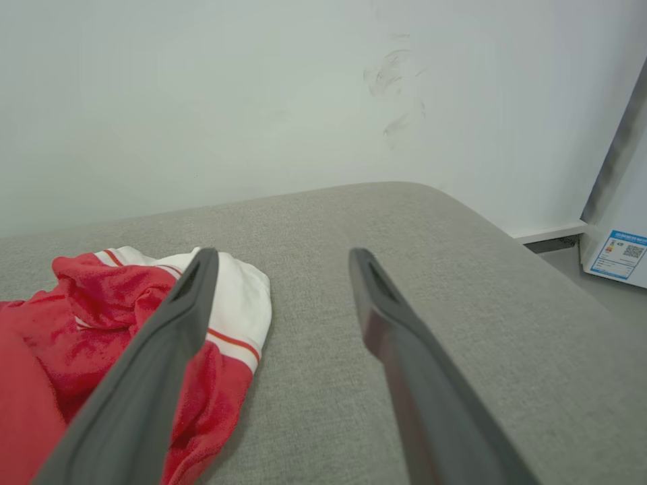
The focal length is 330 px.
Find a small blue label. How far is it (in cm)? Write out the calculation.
Position in the image: (621, 255)
Endpoints: (604, 244), (636, 265)
Span in the image = √((636 − 604)² + (265 − 244)²) = 38 px
True span ≈ 7.5 cm
Distance from the camera = focal length × true span / span in the image = 330 × 7.5 / 38 = 65.1 cm
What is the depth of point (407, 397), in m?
0.066
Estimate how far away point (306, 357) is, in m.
0.216
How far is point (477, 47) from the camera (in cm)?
53.8
